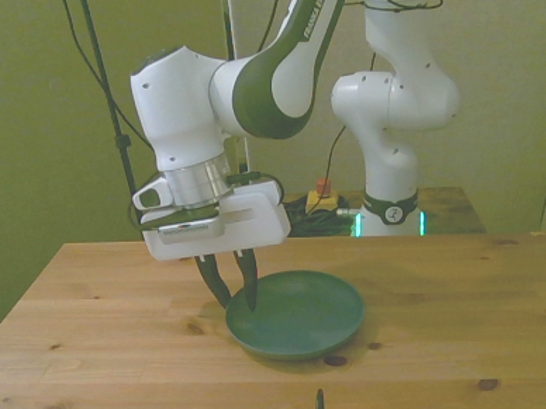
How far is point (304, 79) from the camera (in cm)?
63.7
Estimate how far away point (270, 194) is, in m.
0.69
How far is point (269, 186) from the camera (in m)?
0.69
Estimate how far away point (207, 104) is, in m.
0.67
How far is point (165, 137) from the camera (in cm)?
64.7
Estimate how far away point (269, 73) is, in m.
0.61
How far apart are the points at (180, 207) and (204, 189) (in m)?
0.06
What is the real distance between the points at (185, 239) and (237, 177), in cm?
11.6
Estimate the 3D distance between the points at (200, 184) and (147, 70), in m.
0.14
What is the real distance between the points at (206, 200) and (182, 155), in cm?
6.5
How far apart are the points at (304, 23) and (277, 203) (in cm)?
21.4
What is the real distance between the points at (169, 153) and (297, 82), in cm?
17.4
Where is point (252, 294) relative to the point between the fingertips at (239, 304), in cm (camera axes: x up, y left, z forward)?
1.5, -2.1, -2.7
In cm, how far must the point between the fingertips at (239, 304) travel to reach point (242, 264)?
7.3
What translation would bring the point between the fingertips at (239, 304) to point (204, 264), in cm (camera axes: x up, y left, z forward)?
5.6, 4.5, -3.2
